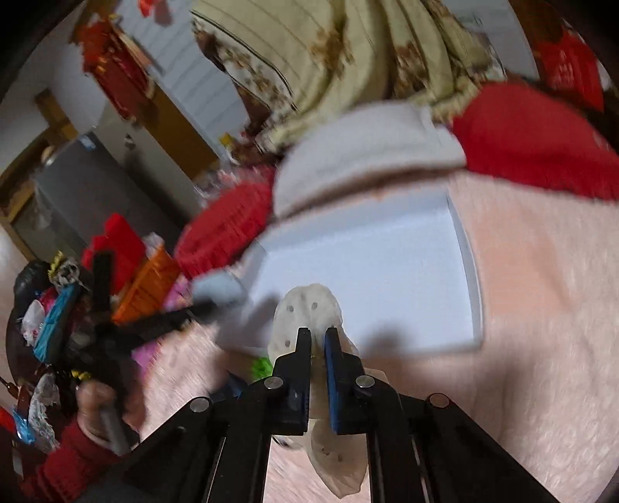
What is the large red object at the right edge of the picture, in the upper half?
It looks like a red pillow or cushion.
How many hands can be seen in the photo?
One hand can be seen, at the lower left.
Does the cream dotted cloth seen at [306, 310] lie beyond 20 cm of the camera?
no
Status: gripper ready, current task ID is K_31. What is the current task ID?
The current task ID is K_31.
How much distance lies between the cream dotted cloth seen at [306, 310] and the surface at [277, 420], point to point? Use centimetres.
about 7.9 cm
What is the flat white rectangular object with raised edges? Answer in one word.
Tray
